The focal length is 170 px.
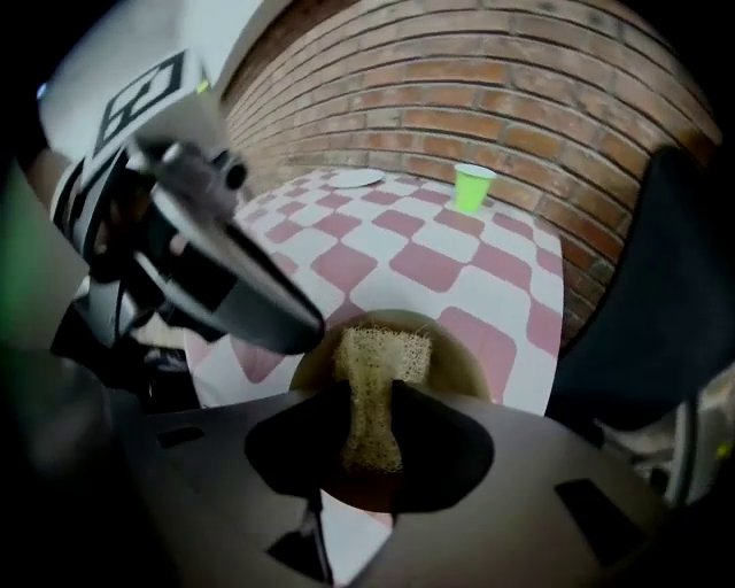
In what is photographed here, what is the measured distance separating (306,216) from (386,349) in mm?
339

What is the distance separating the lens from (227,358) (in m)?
0.17

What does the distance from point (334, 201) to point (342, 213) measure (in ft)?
0.24

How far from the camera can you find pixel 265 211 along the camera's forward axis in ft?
1.31

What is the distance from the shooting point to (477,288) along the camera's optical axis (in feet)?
0.61

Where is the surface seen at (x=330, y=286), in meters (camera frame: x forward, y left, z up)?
(0.210, 0.049, 0.013)

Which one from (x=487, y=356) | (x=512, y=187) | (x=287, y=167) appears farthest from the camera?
(x=287, y=167)

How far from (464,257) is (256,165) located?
5.179ft

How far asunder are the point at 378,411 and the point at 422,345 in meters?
0.05

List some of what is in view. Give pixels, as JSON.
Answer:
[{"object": "bowl", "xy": [466, 369]}, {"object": "yellowish mesh sponge", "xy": [383, 351]}]

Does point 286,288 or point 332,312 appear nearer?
point 286,288

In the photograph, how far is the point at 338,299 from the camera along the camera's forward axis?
0.20 meters

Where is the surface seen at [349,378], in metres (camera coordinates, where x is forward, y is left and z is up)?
(0.109, 0.013, -0.054)

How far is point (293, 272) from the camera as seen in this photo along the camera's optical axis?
0.769 ft

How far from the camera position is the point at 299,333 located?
82 millimetres

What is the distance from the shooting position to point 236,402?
13.5 centimetres

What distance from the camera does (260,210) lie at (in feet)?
1.36

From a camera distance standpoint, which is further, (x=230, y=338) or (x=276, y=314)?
(x=230, y=338)
